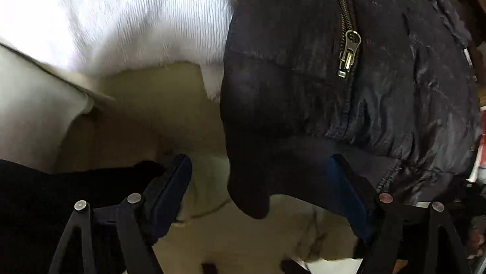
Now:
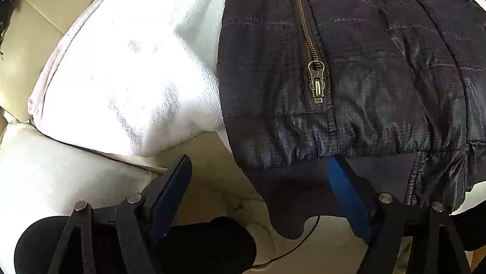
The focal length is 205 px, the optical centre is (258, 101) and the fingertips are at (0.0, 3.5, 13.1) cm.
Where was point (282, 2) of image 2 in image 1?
out of view
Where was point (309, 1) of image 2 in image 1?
out of view
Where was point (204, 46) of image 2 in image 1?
out of view
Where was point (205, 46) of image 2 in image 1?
out of view
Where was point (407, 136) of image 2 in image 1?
[399, 142]
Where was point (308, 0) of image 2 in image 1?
out of view
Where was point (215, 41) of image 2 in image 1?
out of view
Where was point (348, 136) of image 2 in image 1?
[358, 123]
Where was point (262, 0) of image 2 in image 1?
out of view
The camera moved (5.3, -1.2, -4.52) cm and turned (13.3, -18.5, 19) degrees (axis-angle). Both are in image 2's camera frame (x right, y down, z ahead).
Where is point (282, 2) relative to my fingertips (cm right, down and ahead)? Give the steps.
In image 1: out of view, so can't triangulate
Depth ≈ 23.4 cm
Right of the camera ≈ 3.0 cm
Down from the camera ≈ -12.3 cm
Offset = (right, down, depth) - fingertips = (3.0, -12.3, 23.4) - (0.0, 3.5, 13.1) = (3.0, -15.8, 10.3) cm
Is that point where the fingertips would close? no
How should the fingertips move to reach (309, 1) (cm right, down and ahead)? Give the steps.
In image 1: out of view, so can't triangulate
Depth ≈ 22.8 cm
Right of the camera ≈ 6.4 cm
Down from the camera ≈ -12.4 cm
Offset = (right, down, depth) - fingertips = (6.4, -12.4, 22.8) - (0.0, 3.5, 13.1) = (6.4, -15.9, 9.7) cm
Is that point where the fingertips would close? no
